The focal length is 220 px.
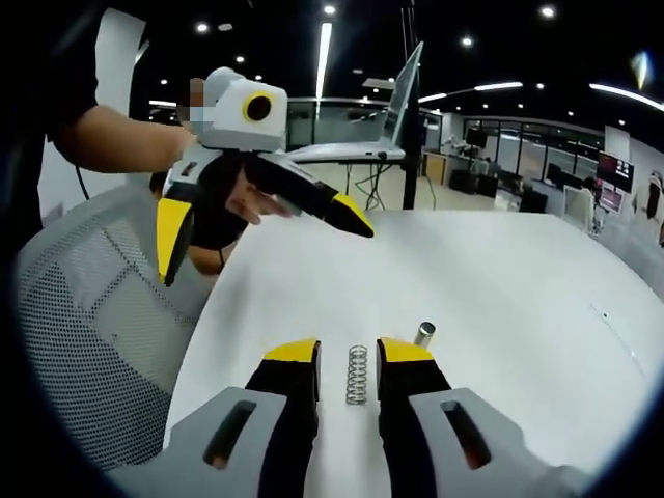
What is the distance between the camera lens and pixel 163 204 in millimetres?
93

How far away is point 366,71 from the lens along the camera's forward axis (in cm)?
386.7

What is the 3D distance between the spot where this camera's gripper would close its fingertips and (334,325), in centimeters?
8.4

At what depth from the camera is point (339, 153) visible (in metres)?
0.40

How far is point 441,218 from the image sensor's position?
50.2 cm

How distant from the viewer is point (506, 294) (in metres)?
0.24

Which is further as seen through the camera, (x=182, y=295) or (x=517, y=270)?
(x=517, y=270)

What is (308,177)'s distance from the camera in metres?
0.19

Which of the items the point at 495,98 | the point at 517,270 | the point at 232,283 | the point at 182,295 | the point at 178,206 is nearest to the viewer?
the point at 178,206

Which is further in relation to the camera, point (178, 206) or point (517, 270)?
point (517, 270)

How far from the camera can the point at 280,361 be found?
83 millimetres

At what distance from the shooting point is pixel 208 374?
5.47 inches

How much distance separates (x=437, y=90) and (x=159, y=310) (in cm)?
635.3

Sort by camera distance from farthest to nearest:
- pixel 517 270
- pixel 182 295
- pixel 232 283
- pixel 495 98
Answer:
pixel 495 98 > pixel 517 270 > pixel 232 283 > pixel 182 295

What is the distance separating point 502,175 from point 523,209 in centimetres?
131.6

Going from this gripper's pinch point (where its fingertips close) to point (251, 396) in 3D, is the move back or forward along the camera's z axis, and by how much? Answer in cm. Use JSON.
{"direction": "back", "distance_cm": 6.8}

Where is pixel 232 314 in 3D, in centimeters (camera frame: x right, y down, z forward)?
(-11.8, 7.6, 21.0)

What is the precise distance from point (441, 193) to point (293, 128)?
4020mm

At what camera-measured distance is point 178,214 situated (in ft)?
0.31

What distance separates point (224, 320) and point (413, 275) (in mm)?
241

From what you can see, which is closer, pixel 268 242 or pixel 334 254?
pixel 334 254

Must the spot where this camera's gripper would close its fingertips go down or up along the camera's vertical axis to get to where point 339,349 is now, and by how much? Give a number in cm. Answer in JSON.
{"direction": "down", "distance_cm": 3.1}

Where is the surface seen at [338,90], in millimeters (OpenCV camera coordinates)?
(-77, -3986, 4686)

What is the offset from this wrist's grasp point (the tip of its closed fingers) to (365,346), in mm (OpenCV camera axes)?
(18, 31, 59)

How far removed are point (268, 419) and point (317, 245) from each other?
319mm

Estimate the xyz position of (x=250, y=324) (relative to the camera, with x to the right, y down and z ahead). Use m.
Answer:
(-0.093, 0.081, 0.200)

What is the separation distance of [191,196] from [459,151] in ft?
19.25
